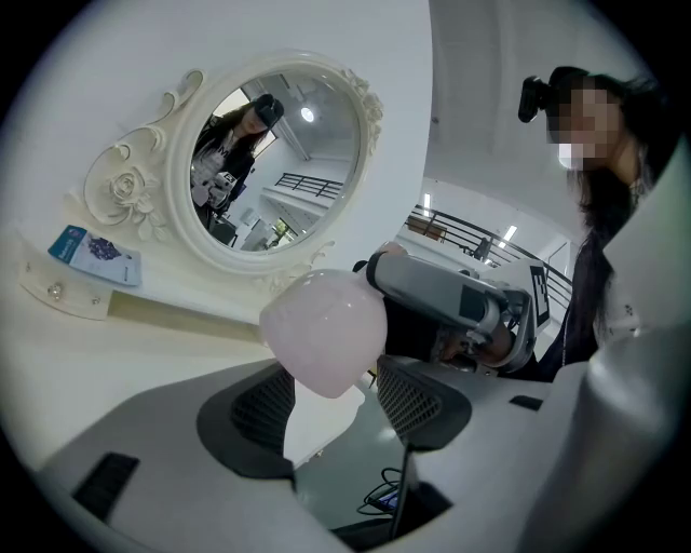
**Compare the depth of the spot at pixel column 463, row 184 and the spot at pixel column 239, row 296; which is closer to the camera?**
the spot at pixel column 239, row 296

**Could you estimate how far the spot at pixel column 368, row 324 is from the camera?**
8.9 centimetres

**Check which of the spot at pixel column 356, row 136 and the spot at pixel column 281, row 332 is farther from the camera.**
the spot at pixel column 356, row 136

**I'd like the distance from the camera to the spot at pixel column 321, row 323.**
8.2 centimetres

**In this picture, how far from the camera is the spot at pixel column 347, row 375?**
8.3 centimetres

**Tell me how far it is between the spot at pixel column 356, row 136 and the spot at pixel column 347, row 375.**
65.9 centimetres

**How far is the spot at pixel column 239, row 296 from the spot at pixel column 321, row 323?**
42.7 centimetres

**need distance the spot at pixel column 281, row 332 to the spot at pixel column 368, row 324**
4.8 centimetres

